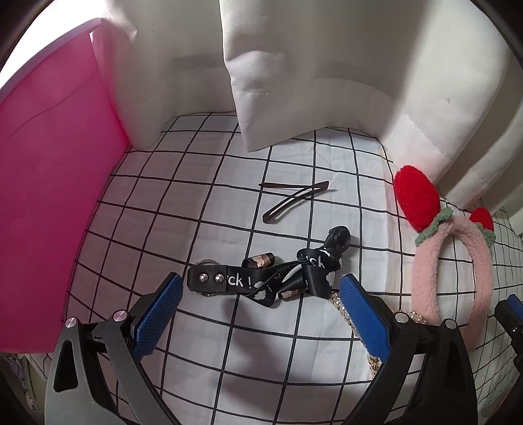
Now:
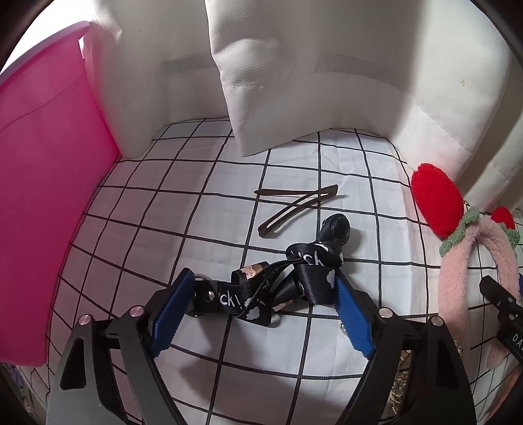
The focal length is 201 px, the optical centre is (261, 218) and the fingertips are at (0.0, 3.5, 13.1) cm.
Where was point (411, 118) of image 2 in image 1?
[399, 124]
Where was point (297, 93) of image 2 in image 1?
[298, 98]
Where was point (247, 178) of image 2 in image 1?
[252, 171]
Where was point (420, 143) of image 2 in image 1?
[405, 146]
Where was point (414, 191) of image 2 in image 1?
[396, 188]
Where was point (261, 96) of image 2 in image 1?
[267, 102]
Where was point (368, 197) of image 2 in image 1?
[354, 192]
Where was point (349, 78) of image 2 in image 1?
[346, 84]
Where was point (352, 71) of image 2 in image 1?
[349, 77]
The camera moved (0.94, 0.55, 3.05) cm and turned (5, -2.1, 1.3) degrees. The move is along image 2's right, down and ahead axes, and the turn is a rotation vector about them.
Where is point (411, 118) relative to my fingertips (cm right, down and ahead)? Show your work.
Same point in image 1: (399, 124)
Lens distortion: too large to triangulate
Depth by eye ≈ 13.8 cm
Right of the camera ≈ 14.8 cm
Down from the camera ≈ -9.8 cm
From the fingertips = (right, down, depth) − fingertips = (14.8, -9.8, 13.8) − (0.0, 3.5, 13.1) = (14.8, -13.3, 0.7) cm
Between the fingers? no
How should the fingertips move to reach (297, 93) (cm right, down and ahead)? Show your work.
Same point in image 1: (298, 98)
Lens distortion: large, but it mostly cancels out here
Corrected for the turn = (298, 98) rotated by (-5, 2.1, -1.3) degrees = (301, 119)
Parallax in y = 119 − 93 = 26 px
Pixels from centre = 119 − 218 = -99 px
Depth = (focal length × move down − pixels from centre × move ahead) / parallax = (201 × 0.55 − (-99) × 3.05) / 26 = (110.55 − (-301.95)) / 26 = 412.5 / 26 = 15.9 cm
Right of the camera ≈ 3.4 cm
Down from the camera ≈ -11.5 cm
From the fingertips = (right, down, depth) − fingertips = (3.4, -11.5, 15.9) − (0.0, 3.5, 13.1) = (3.4, -15.0, 2.8) cm
Between the fingers? no
